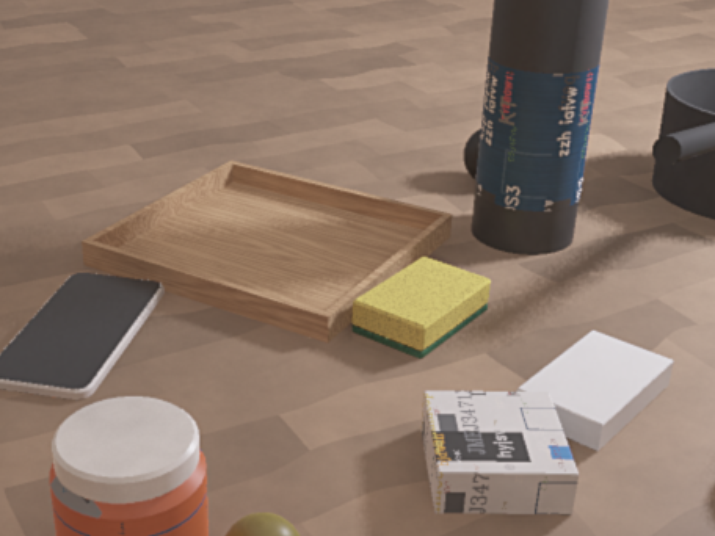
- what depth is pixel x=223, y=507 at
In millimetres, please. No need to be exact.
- 607 mm
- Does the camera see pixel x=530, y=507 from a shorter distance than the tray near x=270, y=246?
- Yes
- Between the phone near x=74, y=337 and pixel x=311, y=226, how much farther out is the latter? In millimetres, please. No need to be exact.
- 193 mm
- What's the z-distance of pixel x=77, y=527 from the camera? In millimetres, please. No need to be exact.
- 484 mm
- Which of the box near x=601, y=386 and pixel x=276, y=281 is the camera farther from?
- Pixel x=276, y=281
